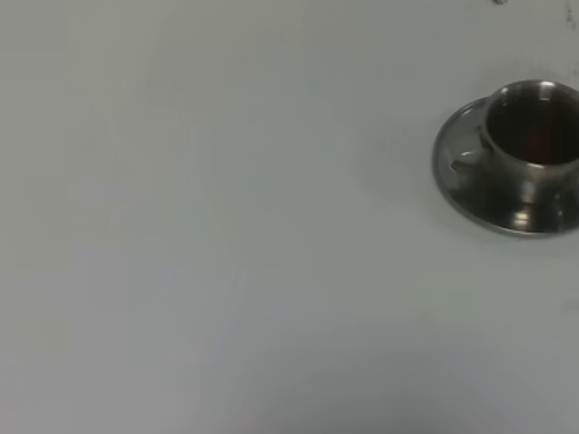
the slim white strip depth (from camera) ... No slim white strip visible
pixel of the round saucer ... <473, 187>
